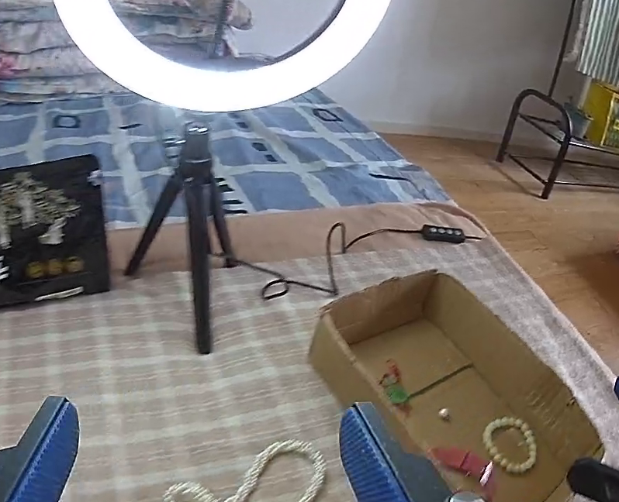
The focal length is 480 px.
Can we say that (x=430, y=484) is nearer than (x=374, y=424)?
Yes

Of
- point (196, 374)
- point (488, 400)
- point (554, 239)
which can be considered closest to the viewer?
point (196, 374)

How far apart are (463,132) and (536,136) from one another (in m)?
0.477

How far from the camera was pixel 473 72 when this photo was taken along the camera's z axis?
1.973 m

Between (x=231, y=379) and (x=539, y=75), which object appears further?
(x=539, y=75)

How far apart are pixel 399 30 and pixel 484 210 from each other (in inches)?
30.01

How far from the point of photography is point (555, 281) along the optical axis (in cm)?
131.7

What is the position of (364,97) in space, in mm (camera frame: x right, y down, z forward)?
(240, -614, 1853)

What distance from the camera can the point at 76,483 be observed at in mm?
286

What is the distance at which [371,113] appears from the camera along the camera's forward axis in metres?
1.914

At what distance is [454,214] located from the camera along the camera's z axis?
2.476 ft

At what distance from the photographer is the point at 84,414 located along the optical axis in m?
0.335

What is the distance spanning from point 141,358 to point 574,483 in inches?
14.02

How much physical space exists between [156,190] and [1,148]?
338mm

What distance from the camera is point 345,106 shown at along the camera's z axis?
6.040ft

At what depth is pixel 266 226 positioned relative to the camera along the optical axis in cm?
61.1

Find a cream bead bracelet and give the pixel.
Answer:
(509, 446)

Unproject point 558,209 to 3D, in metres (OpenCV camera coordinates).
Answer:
(1.037, -0.181, 1.773)
